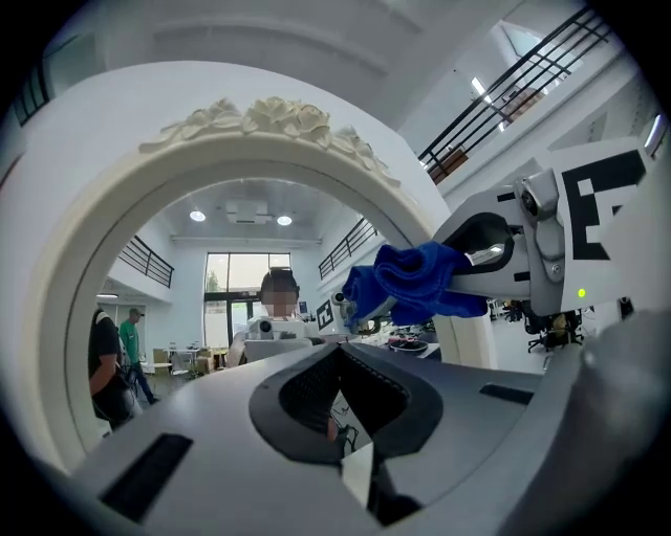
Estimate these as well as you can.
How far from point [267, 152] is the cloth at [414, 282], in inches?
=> They're about 8.1 inches apart.
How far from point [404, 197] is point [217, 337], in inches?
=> They're about 275.5 inches apart.
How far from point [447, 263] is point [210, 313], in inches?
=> They're about 277.0 inches apart.
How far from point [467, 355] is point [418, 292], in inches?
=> They're about 6.4 inches apart.
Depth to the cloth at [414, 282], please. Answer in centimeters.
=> That's 12.2 centimeters.
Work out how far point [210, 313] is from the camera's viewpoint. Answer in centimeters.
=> Close to 488.1 centimeters.
